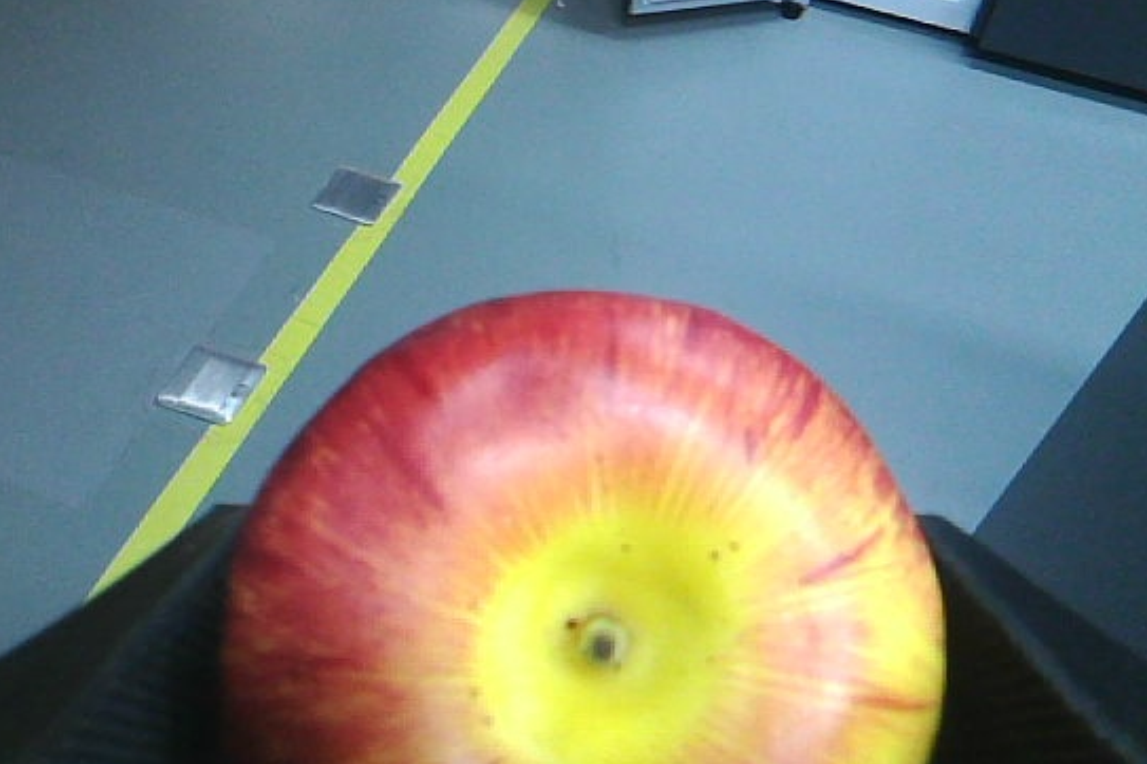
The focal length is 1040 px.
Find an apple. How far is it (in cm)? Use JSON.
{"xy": [584, 589], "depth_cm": 9.6}
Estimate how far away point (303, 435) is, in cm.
11.9
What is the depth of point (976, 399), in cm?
163.4
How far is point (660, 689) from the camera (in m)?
0.094
